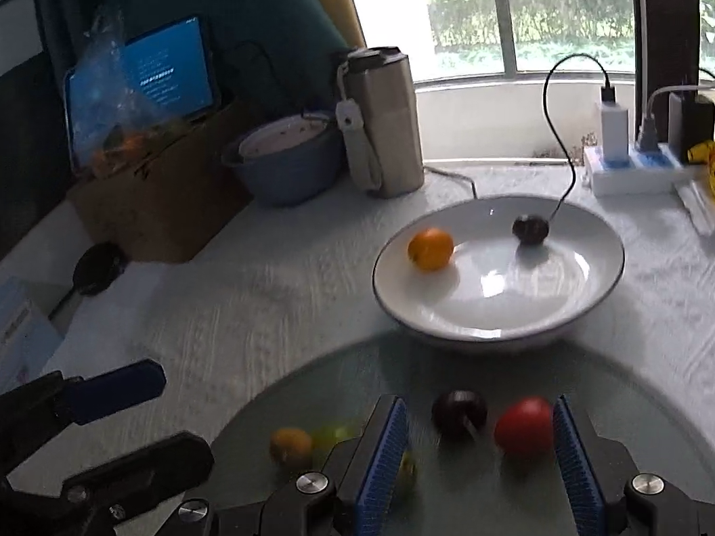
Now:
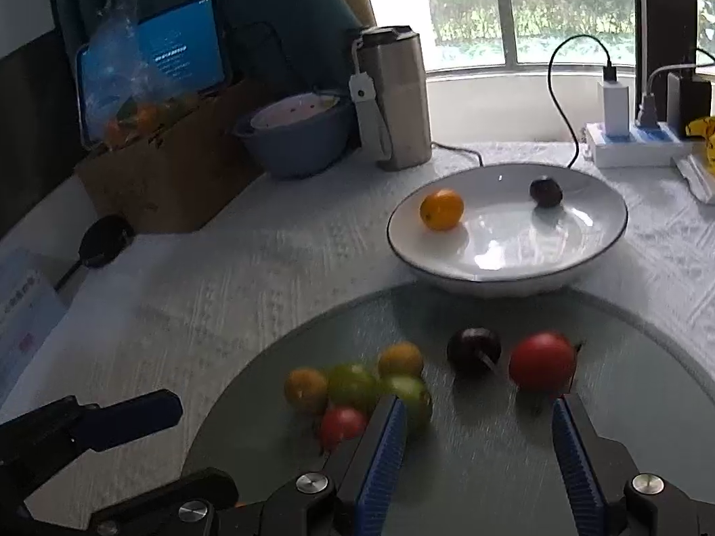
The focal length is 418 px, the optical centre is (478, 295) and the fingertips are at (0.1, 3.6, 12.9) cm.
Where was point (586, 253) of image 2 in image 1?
[579, 306]
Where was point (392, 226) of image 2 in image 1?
[378, 270]
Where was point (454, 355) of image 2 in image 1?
[439, 419]
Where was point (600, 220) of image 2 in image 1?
[595, 265]
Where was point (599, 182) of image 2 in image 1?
[595, 217]
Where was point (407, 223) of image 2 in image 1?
[394, 267]
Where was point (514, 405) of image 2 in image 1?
[499, 473]
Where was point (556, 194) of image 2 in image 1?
[549, 235]
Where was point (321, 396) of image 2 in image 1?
[305, 458]
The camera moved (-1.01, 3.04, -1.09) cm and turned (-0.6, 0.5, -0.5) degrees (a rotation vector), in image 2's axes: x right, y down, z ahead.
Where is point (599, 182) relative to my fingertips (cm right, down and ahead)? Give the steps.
In image 1: (595, 217)
Lens distortion: too large to triangulate
Depth by eye ≈ 32.3 cm
Right of the camera ≈ 10.0 cm
Down from the camera ≈ -9.3 cm
Offset = (right, down, depth) - fingertips = (10.0, -9.3, 32.3) - (0.1, 3.6, 12.9) = (9.9, -12.9, 19.4) cm
Between the fingers? no
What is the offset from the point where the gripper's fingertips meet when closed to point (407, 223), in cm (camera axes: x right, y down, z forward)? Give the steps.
In image 1: (394, 267)
Lens distortion: small
Without the rotation = (394, 267) rotated by (0.6, -0.5, 0.5) degrees = (390, 262)
Disparity in y = 262 - 223 = 39 px
Pixels from centre = 262 - 295 = -33 px
Depth = (focal length * move down - pixels from centre * move ahead) / disparity = (418 * 3.04 - (-33) * (-1.09)) / 39 = (1270.72 - 35.97) / 39 = 1234.75 / 39 = 31.7 cm
Right of the camera = (x - centre x) * depth / focal length = (407 - 478) * 31.7 / 418 = -5.4 cm
Down from the camera = (y - centre y) * depth / focal length = (223 - 295) * 31.7 / 418 = -5.5 cm
Offset = (right, down, depth) - fingertips = (-5.4, -5.5, 31.7) - (0.1, 3.6, 12.9) = (-5.5, -9.1, 18.8) cm
Between the fingers? no
